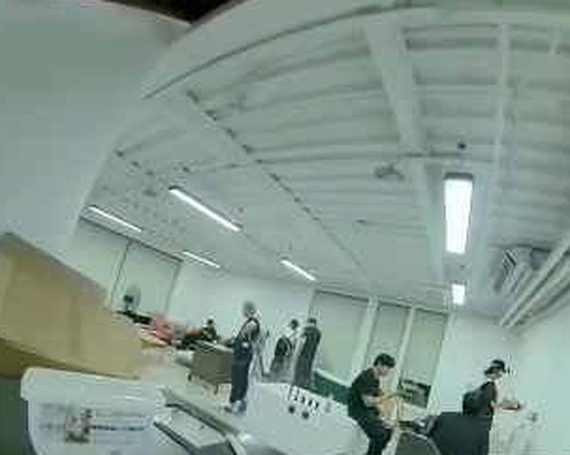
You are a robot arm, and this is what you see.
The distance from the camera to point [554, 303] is two hundred forty-seven centimetres.
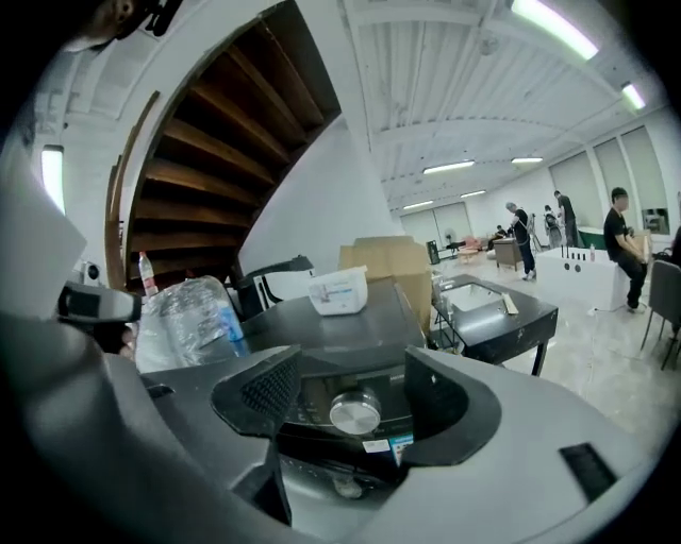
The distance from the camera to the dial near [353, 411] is sixteen centimetres.
